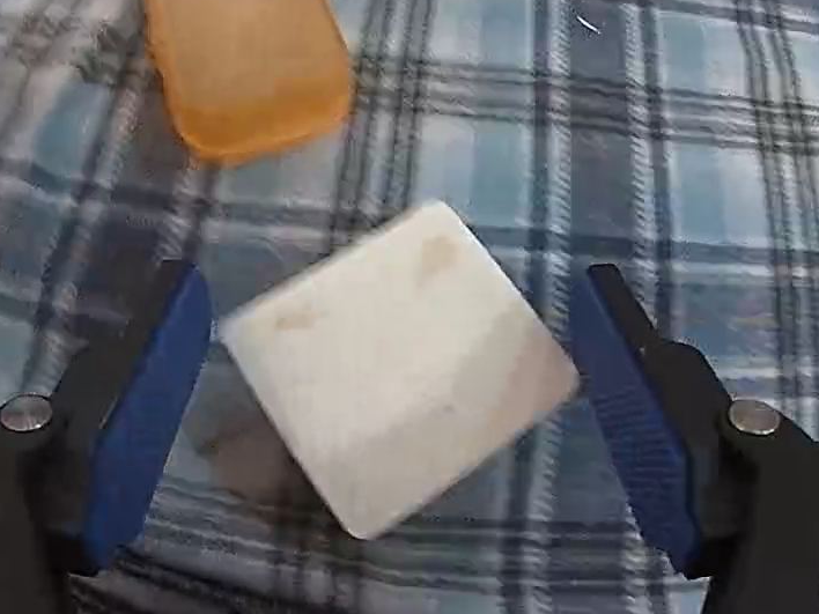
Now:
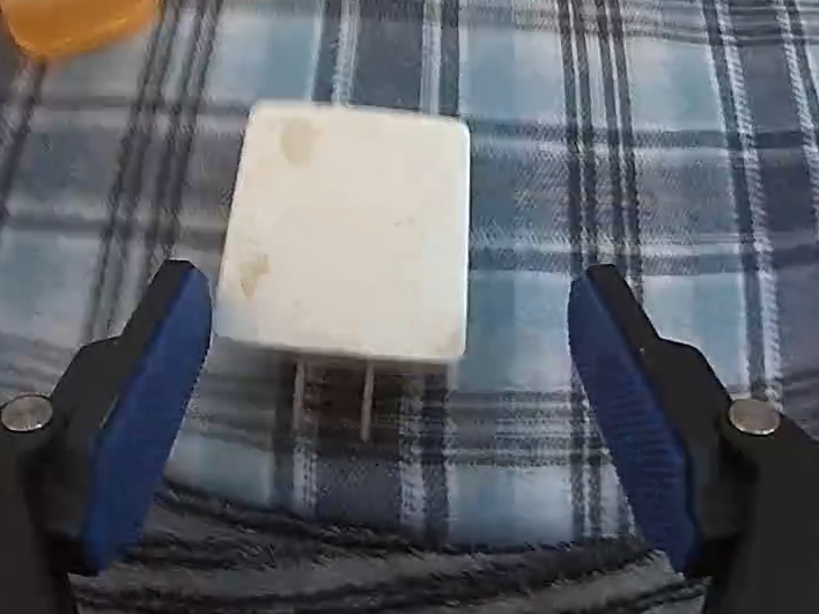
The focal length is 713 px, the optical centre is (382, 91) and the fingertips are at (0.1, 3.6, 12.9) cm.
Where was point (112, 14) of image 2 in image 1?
[302, 114]
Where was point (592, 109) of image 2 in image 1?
[791, 231]
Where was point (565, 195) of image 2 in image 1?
[772, 321]
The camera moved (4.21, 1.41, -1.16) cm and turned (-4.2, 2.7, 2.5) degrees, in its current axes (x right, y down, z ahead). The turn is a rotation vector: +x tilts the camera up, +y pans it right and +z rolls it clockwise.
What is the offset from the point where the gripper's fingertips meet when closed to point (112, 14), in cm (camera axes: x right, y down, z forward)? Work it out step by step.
In image 1: (302, 114)
Lens distortion: too large to triangulate
Depth ≈ 16.6 cm
Right of the camera ≈ -6.6 cm
Down from the camera ≈ -1.9 cm
Offset = (right, down, depth) − fingertips = (-6.6, -1.9, 16.6) − (0.1, 3.6, 12.9) = (-6.7, -5.5, 3.7) cm
Between the fingers? no
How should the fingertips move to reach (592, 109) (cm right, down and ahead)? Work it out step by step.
In image 1: (791, 231)
Lens distortion: too large to triangulate
Depth ≈ 16.8 cm
Right of the camera ≈ 5.1 cm
Down from the camera ≈ 0.4 cm
Offset = (right, down, depth) − fingertips = (5.1, 0.4, 16.8) − (0.1, 3.6, 12.9) = (5.0, -3.2, 3.9) cm
Between the fingers? no
